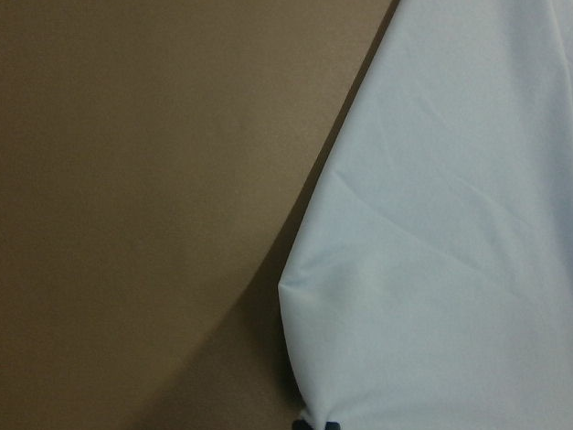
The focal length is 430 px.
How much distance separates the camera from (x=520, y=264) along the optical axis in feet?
1.066

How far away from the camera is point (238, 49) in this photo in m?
0.216

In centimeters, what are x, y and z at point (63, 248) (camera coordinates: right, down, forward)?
(-9.1, 1.4, 17.2)

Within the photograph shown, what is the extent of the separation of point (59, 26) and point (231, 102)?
0.079 meters

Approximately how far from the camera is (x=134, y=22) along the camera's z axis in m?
0.191

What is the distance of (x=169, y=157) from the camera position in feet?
0.642

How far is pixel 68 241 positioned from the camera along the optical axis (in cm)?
17.3

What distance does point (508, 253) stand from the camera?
0.318 meters

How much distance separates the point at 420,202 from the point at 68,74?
0.209 meters

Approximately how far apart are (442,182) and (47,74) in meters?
0.234

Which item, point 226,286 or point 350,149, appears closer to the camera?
point 226,286

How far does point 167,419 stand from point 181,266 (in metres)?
0.068

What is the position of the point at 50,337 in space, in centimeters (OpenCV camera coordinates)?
(-9.4, 4.9, 16.8)

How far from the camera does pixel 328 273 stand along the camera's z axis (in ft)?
0.759

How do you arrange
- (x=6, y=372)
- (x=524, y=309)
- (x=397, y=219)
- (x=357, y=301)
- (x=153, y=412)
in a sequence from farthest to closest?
1. (x=524, y=309)
2. (x=397, y=219)
3. (x=357, y=301)
4. (x=153, y=412)
5. (x=6, y=372)

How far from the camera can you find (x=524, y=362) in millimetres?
321

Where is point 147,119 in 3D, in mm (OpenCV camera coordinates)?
(-63, -43, 192)

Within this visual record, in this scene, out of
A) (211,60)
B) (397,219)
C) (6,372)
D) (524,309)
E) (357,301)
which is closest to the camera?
(6,372)

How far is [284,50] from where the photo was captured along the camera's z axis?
0.752 ft

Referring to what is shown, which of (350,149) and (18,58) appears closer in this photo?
(18,58)

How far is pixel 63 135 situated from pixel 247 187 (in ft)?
0.276

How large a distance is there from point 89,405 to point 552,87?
1.328ft
